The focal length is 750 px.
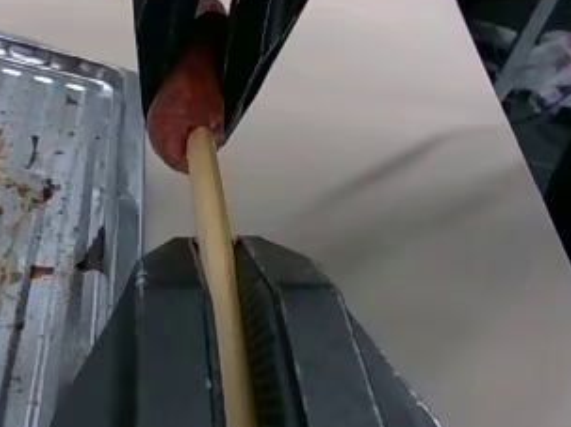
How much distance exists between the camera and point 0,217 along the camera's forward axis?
202 mm

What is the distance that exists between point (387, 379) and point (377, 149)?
0.866ft

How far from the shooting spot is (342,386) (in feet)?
0.221

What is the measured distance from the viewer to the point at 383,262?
0.834 ft

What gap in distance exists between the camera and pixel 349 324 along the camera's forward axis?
75mm

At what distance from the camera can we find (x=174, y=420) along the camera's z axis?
0.202 feet

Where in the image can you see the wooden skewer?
(221, 309)

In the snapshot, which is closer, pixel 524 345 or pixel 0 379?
pixel 0 379

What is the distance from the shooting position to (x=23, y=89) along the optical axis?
0.876 ft

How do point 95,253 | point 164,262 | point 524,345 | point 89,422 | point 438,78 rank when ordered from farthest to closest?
point 438,78, point 524,345, point 95,253, point 164,262, point 89,422

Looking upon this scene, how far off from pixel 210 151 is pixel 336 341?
0.075 meters

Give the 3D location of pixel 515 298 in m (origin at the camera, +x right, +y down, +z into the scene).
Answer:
(0.076, 0.029, 0.263)

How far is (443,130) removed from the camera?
37.2 cm

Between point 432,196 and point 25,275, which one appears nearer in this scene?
point 25,275

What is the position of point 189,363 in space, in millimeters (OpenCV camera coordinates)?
(-9, 14, 67)

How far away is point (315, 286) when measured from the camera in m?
0.080

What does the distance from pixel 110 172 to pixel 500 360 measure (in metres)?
0.133
